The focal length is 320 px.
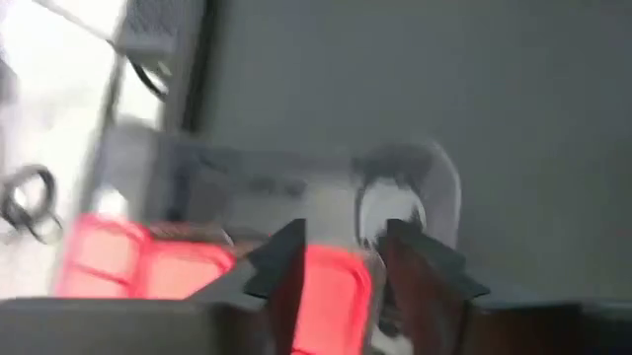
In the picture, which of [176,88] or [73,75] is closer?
[176,88]

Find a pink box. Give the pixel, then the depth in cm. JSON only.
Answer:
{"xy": [331, 295], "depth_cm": 12.0}

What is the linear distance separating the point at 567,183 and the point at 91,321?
0.226 metres

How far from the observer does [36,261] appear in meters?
1.393

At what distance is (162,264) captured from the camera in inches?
5.71

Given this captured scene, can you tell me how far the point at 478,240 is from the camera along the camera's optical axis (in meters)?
0.191

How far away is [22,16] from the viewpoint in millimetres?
1735

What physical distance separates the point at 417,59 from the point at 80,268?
0.236 metres

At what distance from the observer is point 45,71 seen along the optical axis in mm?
1603

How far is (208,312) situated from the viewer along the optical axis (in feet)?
0.116

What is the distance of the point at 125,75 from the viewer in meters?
1.443

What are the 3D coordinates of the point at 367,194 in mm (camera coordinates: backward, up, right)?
(-214, -9, 33)

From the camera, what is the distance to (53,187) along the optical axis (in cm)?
144.2

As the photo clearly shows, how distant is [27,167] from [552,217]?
2023mm

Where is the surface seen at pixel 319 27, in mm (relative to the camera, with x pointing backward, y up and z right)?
(-249, 120, 1)

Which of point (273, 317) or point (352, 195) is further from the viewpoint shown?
point (352, 195)

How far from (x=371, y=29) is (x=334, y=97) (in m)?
0.059

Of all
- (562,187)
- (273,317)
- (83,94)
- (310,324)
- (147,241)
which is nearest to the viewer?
(273,317)
